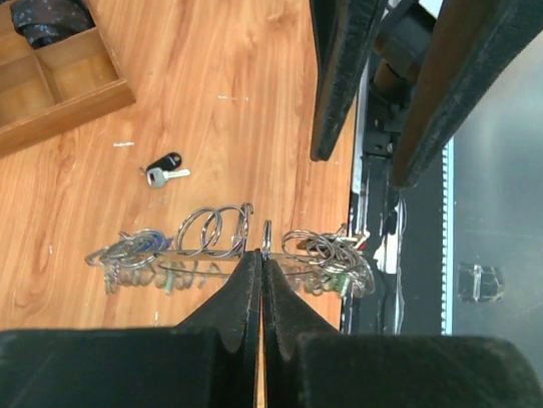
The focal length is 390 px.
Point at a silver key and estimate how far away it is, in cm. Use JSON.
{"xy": [157, 176], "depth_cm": 48.6}
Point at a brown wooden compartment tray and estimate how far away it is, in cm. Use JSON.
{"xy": [34, 94], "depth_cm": 50.9}
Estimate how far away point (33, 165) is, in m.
0.491
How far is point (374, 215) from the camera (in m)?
0.488
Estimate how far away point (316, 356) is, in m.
0.034
